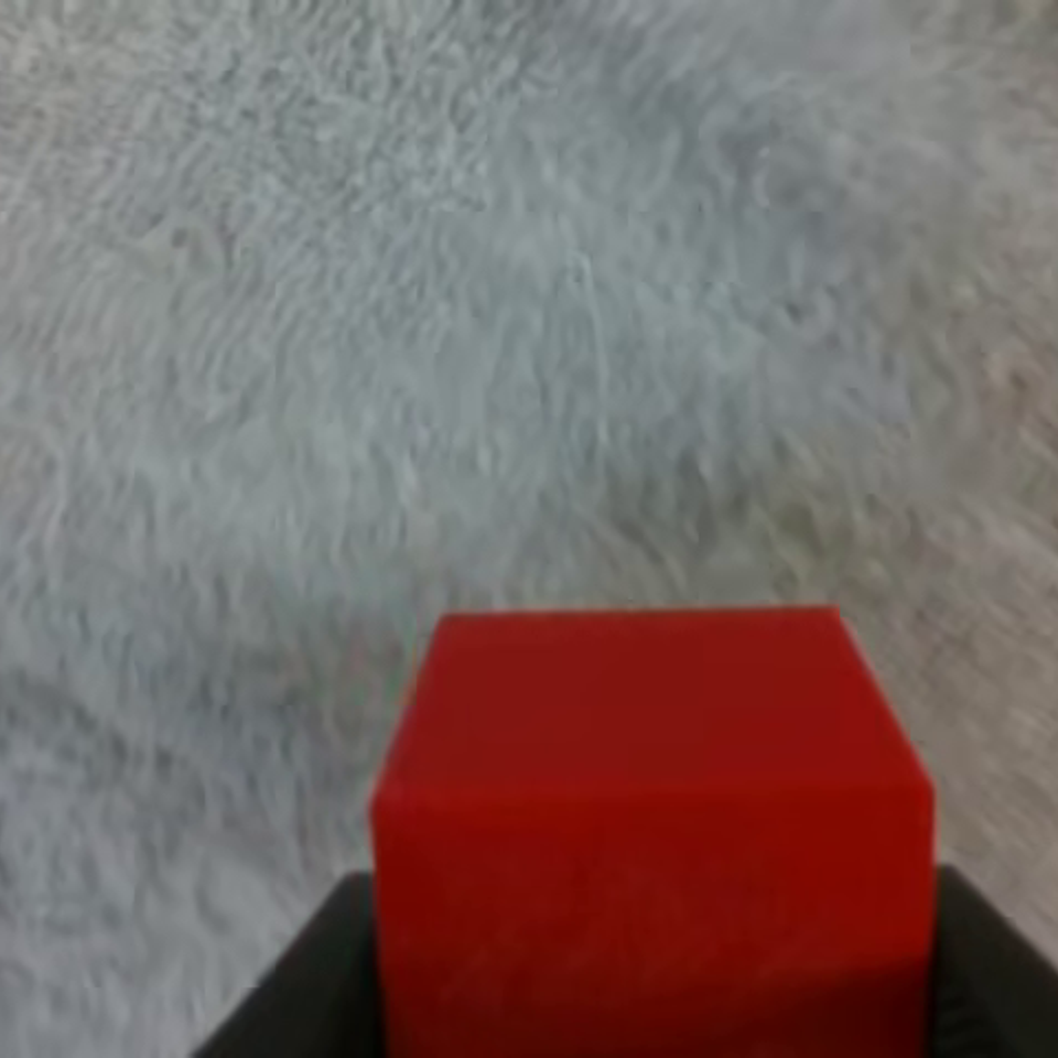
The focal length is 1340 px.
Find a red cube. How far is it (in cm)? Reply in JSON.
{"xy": [653, 825], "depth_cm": 8.9}
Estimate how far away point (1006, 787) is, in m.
0.184
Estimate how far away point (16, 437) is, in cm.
16.8
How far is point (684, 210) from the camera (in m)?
0.158
